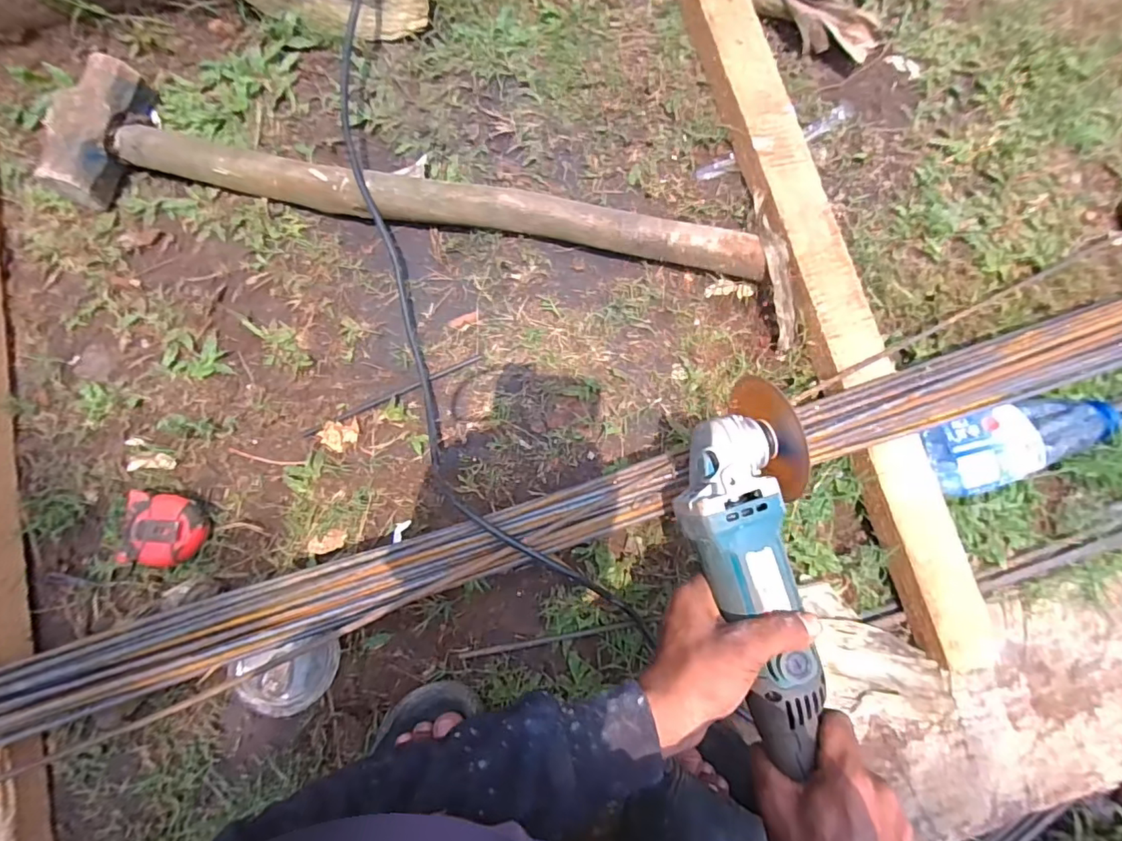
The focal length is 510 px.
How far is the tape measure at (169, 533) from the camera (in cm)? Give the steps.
Edge pixels: (123, 528), (211, 528)
Real size ≈ 7.8 cm
Size in the image = 211 - 123 = 88 px
Distance from the camera = focal length · real size / size in the image = 510 · 7.8 / 88 = 45.2 cm
